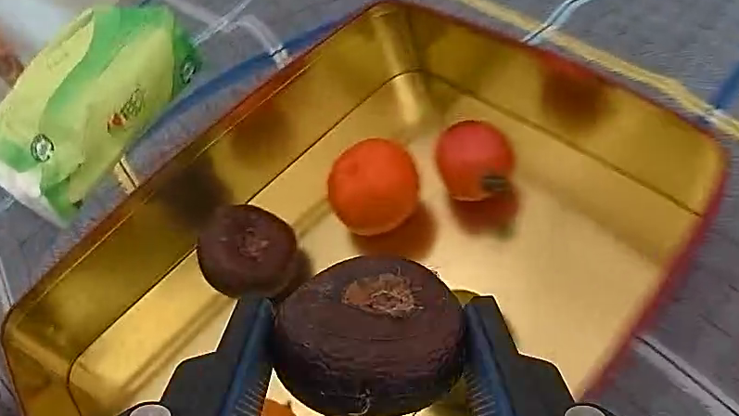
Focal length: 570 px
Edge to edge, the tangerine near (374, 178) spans 3.7 cm.
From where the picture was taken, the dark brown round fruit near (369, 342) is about 10.5 cm away.
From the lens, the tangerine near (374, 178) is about 21.9 cm away.
